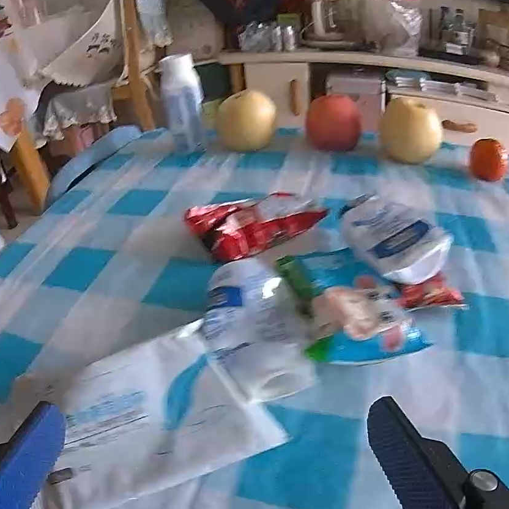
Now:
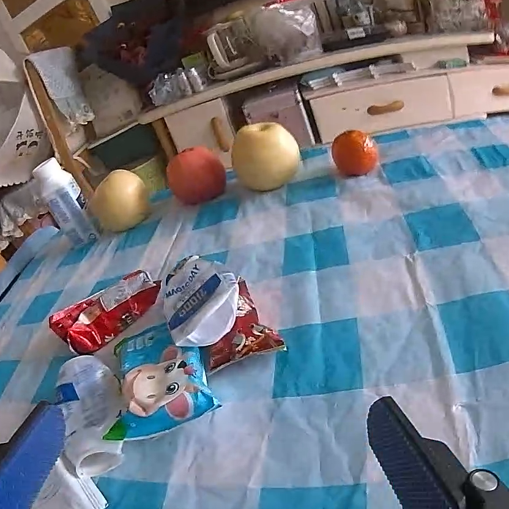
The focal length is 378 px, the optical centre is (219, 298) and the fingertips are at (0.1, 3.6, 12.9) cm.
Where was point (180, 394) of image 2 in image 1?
[396, 325]
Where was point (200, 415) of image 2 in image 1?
[410, 351]
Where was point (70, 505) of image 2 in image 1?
[242, 436]
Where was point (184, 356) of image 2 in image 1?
[385, 289]
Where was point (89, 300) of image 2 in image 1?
[236, 205]
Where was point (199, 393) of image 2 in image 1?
[413, 328]
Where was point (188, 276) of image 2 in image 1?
[376, 213]
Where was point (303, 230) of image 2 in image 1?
[449, 210]
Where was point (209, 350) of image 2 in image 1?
[403, 289]
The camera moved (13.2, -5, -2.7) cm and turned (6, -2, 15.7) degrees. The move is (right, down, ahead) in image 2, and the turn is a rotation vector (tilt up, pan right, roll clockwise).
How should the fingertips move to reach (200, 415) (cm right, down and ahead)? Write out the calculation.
In image 1: (410, 351)
Lens distortion: too large to triangulate
Estimated depth ≈ 21.6 cm
Right of the camera ≈ -1.1 cm
Down from the camera ≈ 6.9 cm
Offset = (right, down, depth) - fingertips = (-1.1, 6.9, 21.6) - (0.1, 3.6, 12.9) = (-1.2, 3.3, 8.7) cm
Between the fingers? no
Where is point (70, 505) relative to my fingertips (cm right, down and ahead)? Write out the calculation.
In image 1: (242, 436)
Lens distortion: too large to triangulate
Estimated depth ≈ 20.3 cm
Right of the camera ≈ -9.6 cm
Down from the camera ≈ 13.3 cm
Offset = (right, down, depth) - fingertips = (-9.6, 13.3, 20.3) - (0.1, 3.6, 12.9) = (-9.7, 9.7, 7.4) cm
Between the fingers? no
